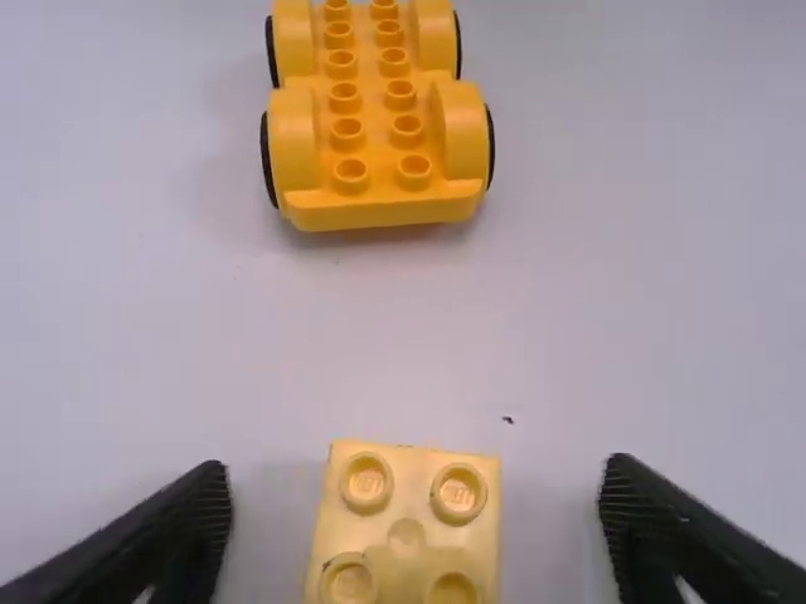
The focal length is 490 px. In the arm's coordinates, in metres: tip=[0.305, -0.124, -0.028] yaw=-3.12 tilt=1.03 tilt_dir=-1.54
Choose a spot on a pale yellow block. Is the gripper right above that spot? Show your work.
Pale yellow block: at (406, 542)
Spot straight below the gripper: (416, 484)
Error right in the picture ≈ -0.002 m
Error up in the picture ≈ -0.011 m
Picture right, in the arm's axes = (cos(yaw), sin(yaw)) = (cos(-3.12), sin(-3.12)) = (-1.000, -0.022)
Picture up, in the arm's axes = (-sin(yaw), cos(yaw)) = (0.022, -1.000)
Move = error right * picture right + error up * picture up = -0.002 * (-1.000, -0.022) + (-0.011) * (0.022, -1.000) = (0.002, 0.011) m
Goal = tip + move = (0.305, -0.124) + (0.002, 0.011) = (0.307, -0.113) m
Length of the move = sqrt(0.002^2 + 0.011^2) = 0.011 m
Lined up (within 0.02 m)? 0.011 < 0.02, so yes
